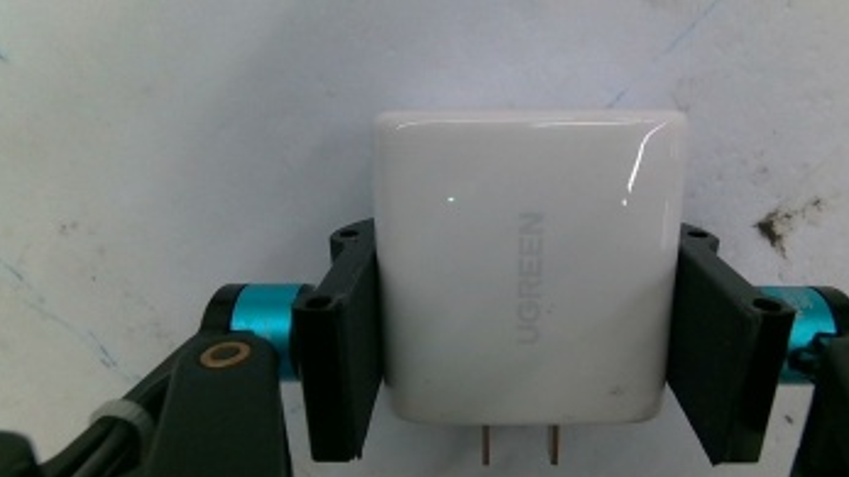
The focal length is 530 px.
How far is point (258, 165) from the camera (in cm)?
10.2
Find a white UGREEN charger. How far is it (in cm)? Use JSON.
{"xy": [529, 199], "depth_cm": 7.0}
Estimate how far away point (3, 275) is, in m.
0.108
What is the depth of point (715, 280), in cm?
6.7
